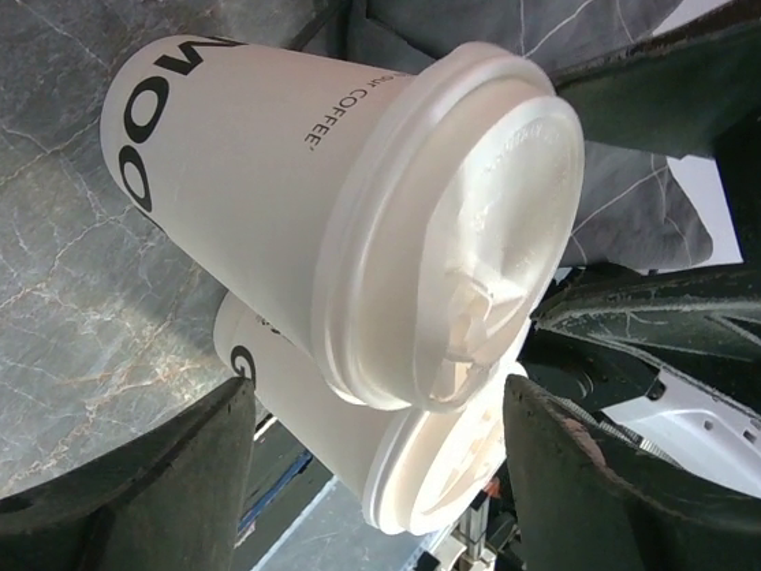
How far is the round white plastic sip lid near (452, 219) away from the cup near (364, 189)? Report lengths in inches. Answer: My estimate is 0.7 inches.
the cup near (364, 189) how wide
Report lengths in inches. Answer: Best guess: 3.0 inches.
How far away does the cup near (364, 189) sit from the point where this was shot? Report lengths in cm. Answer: That's 11.1 centimetres.
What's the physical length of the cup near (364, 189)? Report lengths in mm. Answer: Roughly 116 millimetres.
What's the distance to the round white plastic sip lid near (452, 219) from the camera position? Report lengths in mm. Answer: Approximately 117 millimetres.
